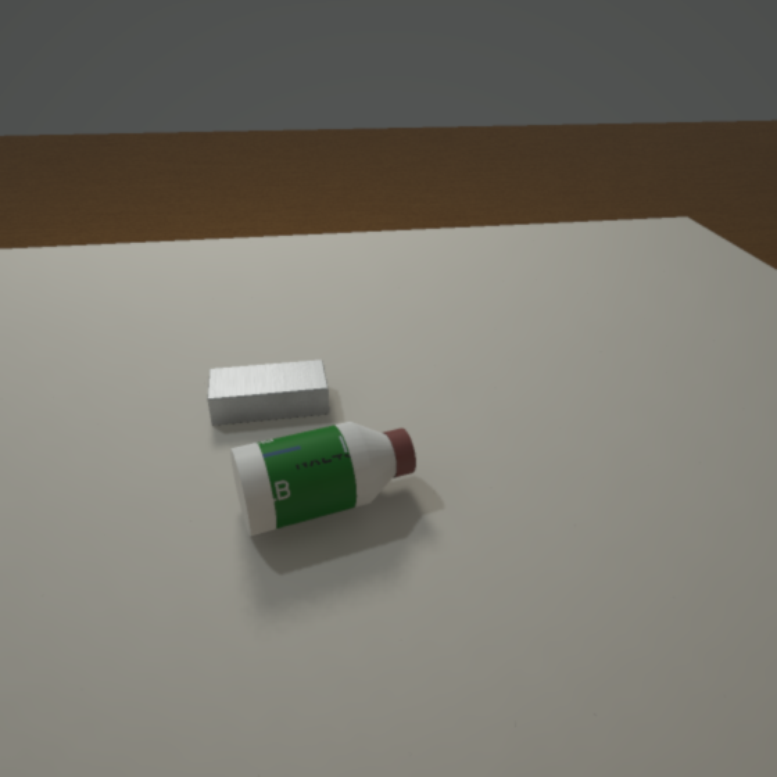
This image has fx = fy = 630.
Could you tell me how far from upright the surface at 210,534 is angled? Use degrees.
90
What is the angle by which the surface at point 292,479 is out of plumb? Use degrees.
43
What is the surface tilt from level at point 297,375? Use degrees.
0
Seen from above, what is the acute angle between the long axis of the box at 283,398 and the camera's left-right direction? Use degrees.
11
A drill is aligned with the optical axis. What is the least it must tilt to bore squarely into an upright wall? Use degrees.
34
